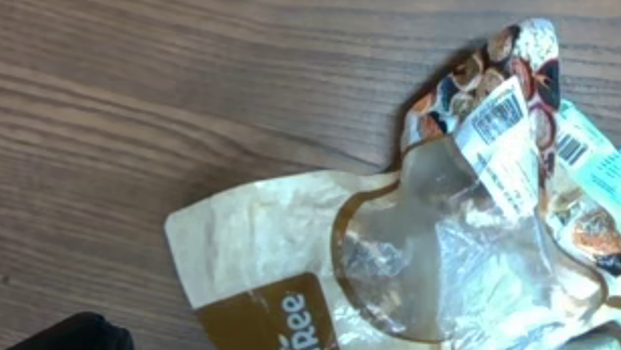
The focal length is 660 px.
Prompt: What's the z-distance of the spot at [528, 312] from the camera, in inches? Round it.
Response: The spot at [528, 312] sits about 11 inches away.

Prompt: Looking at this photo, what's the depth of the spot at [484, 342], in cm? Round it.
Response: The camera is 28 centimetres from the spot at [484, 342].

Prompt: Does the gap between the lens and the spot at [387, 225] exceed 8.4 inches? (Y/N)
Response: Y

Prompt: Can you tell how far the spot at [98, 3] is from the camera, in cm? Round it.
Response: I'd say 34 centimetres.

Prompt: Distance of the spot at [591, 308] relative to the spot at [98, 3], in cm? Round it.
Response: Somewhere around 27 centimetres.

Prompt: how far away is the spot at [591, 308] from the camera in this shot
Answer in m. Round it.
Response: It's about 0.28 metres away.

